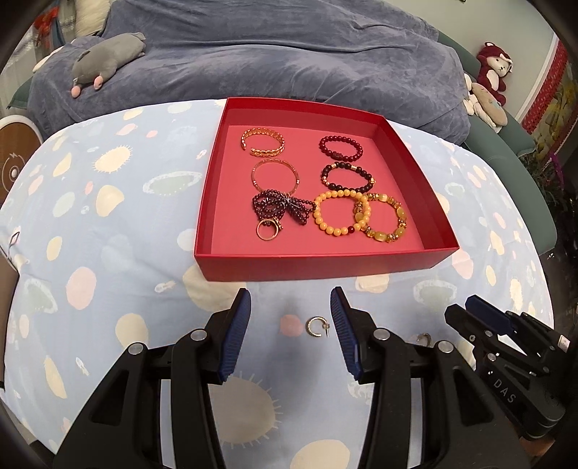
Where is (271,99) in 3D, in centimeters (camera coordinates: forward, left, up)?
(26.9, 2.6, 18.8)

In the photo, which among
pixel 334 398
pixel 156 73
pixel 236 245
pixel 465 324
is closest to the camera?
pixel 465 324

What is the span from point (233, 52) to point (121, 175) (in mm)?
781

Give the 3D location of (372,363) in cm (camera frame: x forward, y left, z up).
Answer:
(6.6, -3.0, -4.6)

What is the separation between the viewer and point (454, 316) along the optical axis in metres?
0.133

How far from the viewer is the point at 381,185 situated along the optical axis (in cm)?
27.6

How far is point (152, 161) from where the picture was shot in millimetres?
241

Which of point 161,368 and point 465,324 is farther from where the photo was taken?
point 465,324

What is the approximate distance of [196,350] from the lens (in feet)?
0.220

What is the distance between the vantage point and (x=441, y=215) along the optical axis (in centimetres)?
20.4

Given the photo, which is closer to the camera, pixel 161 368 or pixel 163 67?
pixel 161 368

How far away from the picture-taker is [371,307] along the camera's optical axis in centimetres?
18.8

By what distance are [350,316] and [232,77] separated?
809 millimetres

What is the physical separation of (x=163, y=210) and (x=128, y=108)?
752 mm

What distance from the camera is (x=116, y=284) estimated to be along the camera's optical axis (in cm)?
15.6

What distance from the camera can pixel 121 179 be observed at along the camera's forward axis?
218 mm

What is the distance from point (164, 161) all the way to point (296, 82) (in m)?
0.640

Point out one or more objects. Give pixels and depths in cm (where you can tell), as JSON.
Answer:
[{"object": "patterned cloth", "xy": [108, 253], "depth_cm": 16.8}, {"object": "red tray", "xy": [322, 265], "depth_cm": 16.6}, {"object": "ring", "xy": [267, 228]}, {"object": "small gold hoop earring", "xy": [317, 327]}]
